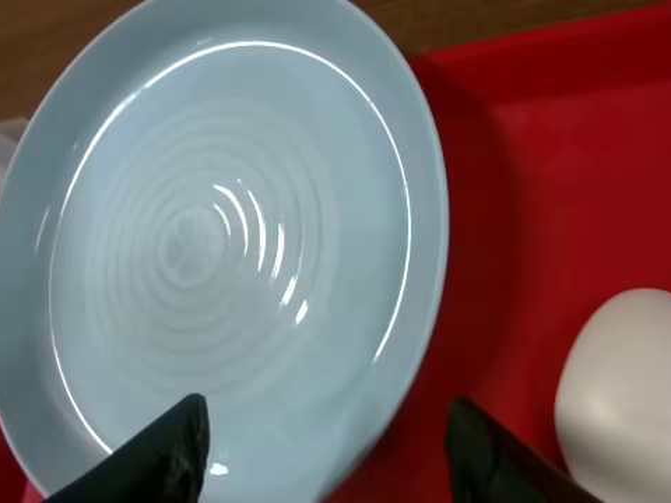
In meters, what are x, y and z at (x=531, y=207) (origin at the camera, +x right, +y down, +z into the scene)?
(0.056, -0.013, 0.130)

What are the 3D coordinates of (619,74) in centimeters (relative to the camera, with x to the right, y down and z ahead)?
(7.9, -4.9, 12.6)

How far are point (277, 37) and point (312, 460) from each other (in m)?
0.14

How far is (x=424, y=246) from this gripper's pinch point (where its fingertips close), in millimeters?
50

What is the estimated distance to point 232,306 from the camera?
0.500 feet

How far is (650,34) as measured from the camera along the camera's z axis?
0.383 feet

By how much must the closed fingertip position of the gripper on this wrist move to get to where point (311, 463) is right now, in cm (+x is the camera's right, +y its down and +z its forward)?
(-0.5, 2.4, 3.0)

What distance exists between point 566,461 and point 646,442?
17 millimetres

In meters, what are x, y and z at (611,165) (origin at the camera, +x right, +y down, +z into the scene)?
(0.076, -0.024, 0.125)

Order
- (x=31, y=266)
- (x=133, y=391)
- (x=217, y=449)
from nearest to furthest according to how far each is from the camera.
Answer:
(x=217, y=449) → (x=133, y=391) → (x=31, y=266)

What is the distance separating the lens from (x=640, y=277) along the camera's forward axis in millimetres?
115

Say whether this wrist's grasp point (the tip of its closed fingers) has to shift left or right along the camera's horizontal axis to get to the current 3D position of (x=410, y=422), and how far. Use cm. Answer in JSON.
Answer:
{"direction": "right", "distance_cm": 2.3}

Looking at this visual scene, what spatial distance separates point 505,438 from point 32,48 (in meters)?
0.35

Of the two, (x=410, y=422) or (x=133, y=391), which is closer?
(x=410, y=422)

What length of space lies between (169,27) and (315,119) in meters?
0.07

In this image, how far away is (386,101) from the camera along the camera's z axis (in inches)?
5.12

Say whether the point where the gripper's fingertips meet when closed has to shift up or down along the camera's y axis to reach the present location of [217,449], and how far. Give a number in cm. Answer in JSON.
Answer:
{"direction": "down", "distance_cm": 2.7}

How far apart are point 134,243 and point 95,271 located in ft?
0.07

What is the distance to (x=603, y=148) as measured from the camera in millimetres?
127

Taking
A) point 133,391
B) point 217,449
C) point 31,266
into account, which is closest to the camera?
point 217,449

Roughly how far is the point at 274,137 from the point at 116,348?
3.89 inches

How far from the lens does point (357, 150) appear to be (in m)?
0.14

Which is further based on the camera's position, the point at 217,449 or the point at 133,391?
the point at 133,391

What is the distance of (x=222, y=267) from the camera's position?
157 millimetres

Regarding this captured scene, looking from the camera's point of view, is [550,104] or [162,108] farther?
[162,108]

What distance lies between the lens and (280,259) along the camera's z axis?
0.486 ft

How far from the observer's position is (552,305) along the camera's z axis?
0.396ft
